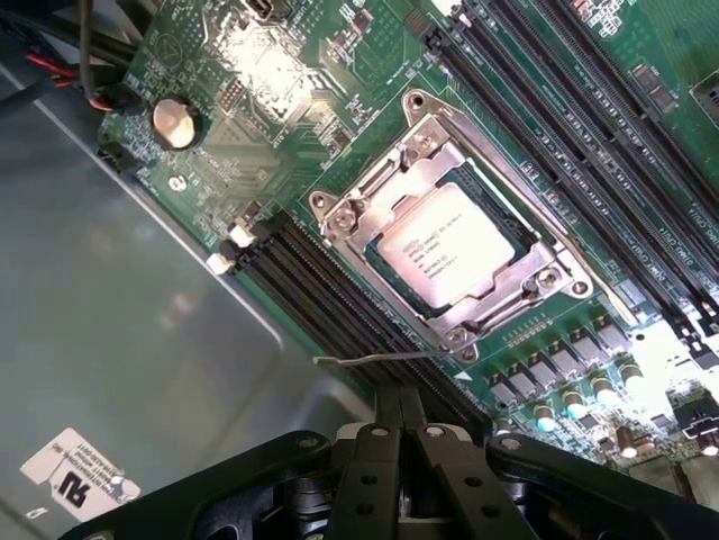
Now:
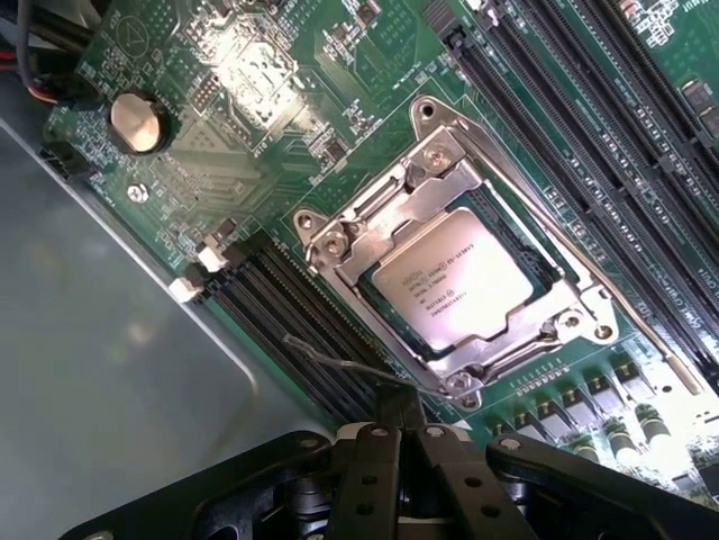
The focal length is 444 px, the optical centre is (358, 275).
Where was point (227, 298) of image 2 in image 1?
[255, 270]
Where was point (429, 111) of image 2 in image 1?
[419, 102]
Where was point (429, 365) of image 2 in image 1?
[430, 322]
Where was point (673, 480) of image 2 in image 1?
[651, 420]
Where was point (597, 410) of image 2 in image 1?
[579, 358]
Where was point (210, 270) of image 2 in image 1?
[241, 245]
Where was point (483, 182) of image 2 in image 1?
[466, 160]
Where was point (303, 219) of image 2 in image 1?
[317, 199]
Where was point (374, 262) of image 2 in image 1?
[378, 233]
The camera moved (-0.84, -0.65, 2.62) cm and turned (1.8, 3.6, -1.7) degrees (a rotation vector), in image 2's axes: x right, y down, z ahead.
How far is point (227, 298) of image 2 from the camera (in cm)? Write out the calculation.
Same point in image 1: (255, 270)
Lens distortion: small
With the camera's turn undone = (255, 270) rotated by (-1.8, -3.6, 1.7) degrees = (225, 280)
Shift in y = 280 - 298 = -18 px
Pixels from centre = 280 - 275 = 5 px
Depth = (focal length * move down - pixels from centre * move ahead) / shift = (444 * (-0.65) - 5 * 2.62) / (-18) = (-288.6 - 13.1) / (-18) = -301.7 / (-18) = 16.8 cm
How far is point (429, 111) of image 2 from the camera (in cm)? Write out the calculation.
Same point in image 1: (419, 102)
Lens distortion: small
With the camera's turn undone = (419, 102) rotated by (-1.8, -3.6, 1.7) degrees = (395, 120)
Shift in x = 395 - 429 = -34 px
Pixels from centre = 395 - 358 = 37 px
Depth = (focal length * move right - pixels from centre * move ahead) / shift = (444 * (-0.84) - 37 * 2.62) / (-34) = (-372.96 - 96.94) / (-34) = -469.9 / (-34) = 13.8 cm
